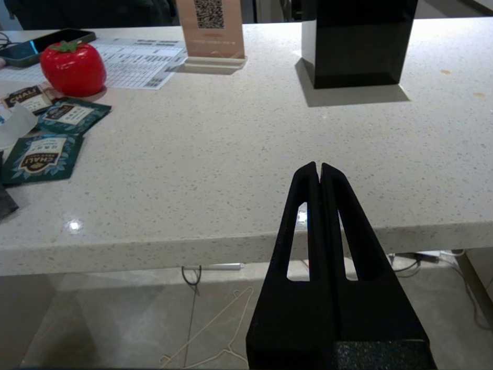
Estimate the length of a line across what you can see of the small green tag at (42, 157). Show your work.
Real size ~ 7.5 cm
Opposite edges: (5, 162), (77, 154)
Size in pixels = sqrt((77 - 5)**2 + (162 - 154)**2) = 72 px
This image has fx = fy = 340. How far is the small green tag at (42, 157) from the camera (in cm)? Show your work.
Distance from the camera = focal length * real size / size in pixels = 340 * 7.5 / 72 = 35.4 cm
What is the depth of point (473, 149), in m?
0.394
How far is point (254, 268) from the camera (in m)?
1.287
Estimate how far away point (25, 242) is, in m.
0.295
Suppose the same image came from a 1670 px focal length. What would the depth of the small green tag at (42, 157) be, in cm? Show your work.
Distance from the camera = focal length * real size / size in pixels = 1670 * 7.5 / 72 = 174.0 cm
